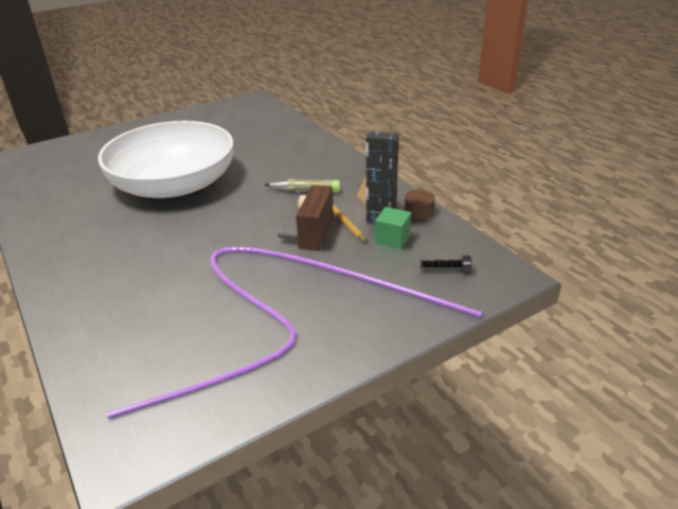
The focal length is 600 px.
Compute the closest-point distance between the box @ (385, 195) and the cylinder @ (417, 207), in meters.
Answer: 0.016 meters
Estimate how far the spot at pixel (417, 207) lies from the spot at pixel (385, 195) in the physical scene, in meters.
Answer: 0.050 meters
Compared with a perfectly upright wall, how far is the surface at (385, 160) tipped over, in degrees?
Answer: 0°
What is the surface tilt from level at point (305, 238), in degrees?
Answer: 90°
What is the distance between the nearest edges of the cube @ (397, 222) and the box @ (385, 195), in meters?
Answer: 0.010 meters
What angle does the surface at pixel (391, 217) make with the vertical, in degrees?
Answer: 89°
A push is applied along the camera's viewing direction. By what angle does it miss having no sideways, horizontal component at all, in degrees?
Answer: 54°
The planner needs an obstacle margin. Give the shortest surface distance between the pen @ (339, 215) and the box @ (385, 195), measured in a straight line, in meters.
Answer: 0.019 meters
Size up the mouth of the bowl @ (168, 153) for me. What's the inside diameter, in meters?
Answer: 0.172 meters
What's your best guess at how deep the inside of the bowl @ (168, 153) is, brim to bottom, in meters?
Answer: 0.046 meters
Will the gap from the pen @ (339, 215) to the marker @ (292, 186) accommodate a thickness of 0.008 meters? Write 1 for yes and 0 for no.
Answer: 1
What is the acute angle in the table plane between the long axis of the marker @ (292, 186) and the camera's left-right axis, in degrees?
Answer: 5°
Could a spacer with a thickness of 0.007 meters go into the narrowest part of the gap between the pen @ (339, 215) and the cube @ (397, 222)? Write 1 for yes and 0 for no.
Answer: 1
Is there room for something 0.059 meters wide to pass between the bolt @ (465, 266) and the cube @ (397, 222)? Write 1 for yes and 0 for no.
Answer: 0
